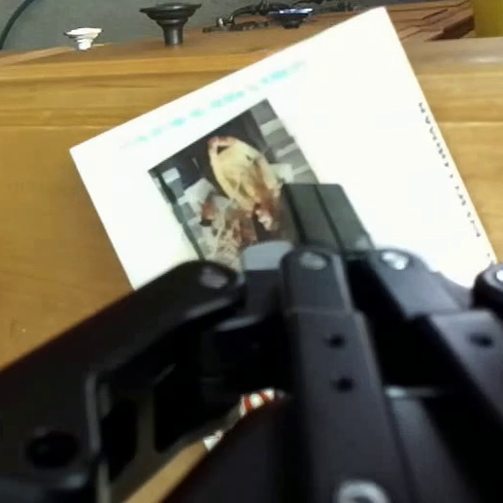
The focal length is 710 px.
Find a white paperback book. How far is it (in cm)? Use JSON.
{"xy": [314, 117], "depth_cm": 19.3}
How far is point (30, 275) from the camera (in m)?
0.293
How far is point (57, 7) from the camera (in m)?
1.209
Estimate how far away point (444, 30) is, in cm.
51.3
